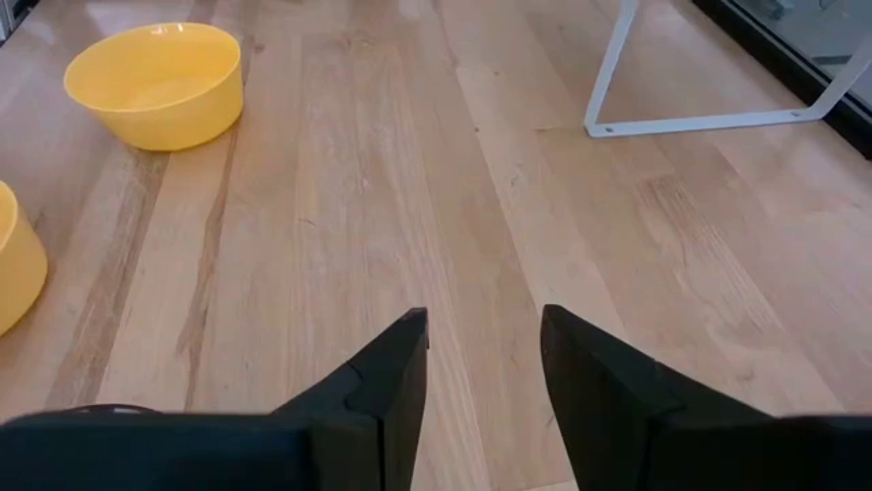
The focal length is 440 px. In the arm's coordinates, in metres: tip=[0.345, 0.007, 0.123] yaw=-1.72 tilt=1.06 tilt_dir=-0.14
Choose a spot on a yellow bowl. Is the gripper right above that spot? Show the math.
Yellow bowl: at (156, 79)
Where the gripper would land: (465, 460)
Gap right in the picture: about -0.251 m
Gap up in the picture: about 0.292 m
Picture right, in the arm's axes = (cos(yaw), sin(yaw)) = (cos(-1.72), sin(-1.72)) = (-0.149, -0.989)
Picture up, in the arm's axes = (-sin(yaw), cos(yaw)) = (0.989, -0.149)
Move = gap right * picture right + gap up * picture up = -0.251 * (-0.149, -0.989) + 0.292 * (0.989, -0.149) = (0.326, 0.205) m
New position = tip + move = (0.345, 0.007) + (0.326, 0.205) = (0.671, 0.212) m
Distance to move = sqrt(0.326^2 + 0.205^2) = 0.385 m
Lined up (within 0.02 m)? 0.385 >= 0.02, so no
